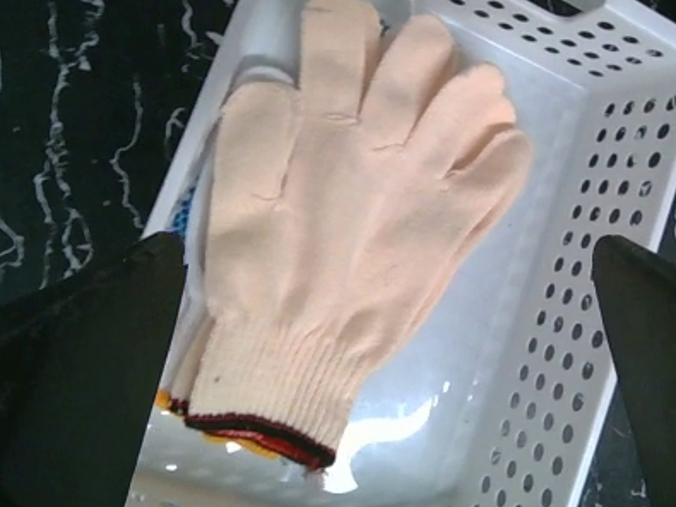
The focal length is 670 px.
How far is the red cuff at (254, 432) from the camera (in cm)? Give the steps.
True size ≈ 6.0 cm
Opposite edges: (203, 414), (334, 460)
Apparent size = sqrt((334 - 203)^2 + (460 - 414)^2) = 139 px
Distance from the camera = focal length * true size / apparent size = 670 * 6.0 / 139 = 28.9 cm
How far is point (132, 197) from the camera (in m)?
0.315
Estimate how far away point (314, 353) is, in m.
0.301
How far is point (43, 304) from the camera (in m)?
0.100
